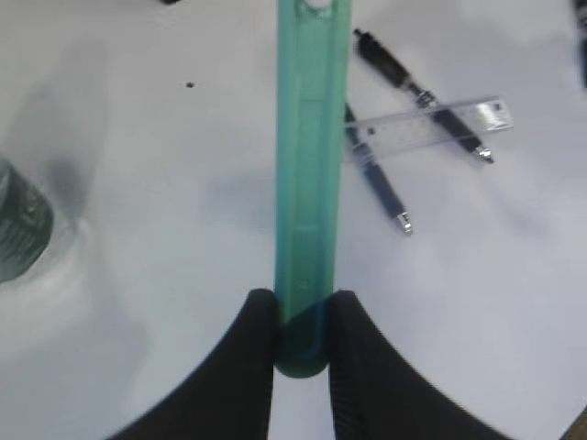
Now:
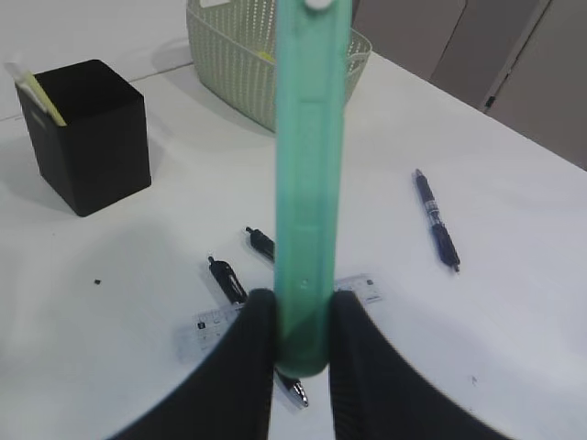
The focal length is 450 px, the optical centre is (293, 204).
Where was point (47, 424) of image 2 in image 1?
[159, 225]
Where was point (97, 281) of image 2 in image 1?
[191, 85]
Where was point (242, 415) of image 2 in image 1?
on the gripper
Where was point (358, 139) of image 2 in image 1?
out of view
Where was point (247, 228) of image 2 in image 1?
[355, 32]
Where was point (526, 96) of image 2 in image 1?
out of view
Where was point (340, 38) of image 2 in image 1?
moved
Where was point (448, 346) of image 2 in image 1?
[578, 186]
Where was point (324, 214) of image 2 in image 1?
moved
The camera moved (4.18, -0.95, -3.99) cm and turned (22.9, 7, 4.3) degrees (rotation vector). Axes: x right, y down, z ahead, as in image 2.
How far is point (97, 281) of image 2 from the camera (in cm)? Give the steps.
Match in image 1: (191, 85)
Lens distortion: small
Corrected for the turn = (191, 85) rotated by (-22.9, -7, -4.3) degrees = (131, 277)
Disparity in x = 131 - 97 = 34 px
Pixels from centre = 131 - 293 = -162 px
Depth = (focal length · move right - pixels from centre · move ahead) / disparity = (450 · 4.18 - (-162) · (-3.99)) / 34 = (1881 - 646.38) / 34 = 1234.62 / 34 = 36.3 cm
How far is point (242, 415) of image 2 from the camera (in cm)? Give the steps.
Match in image 1: it moves with the camera, so can't triangulate
Depth by eye ≈ 6.8 cm
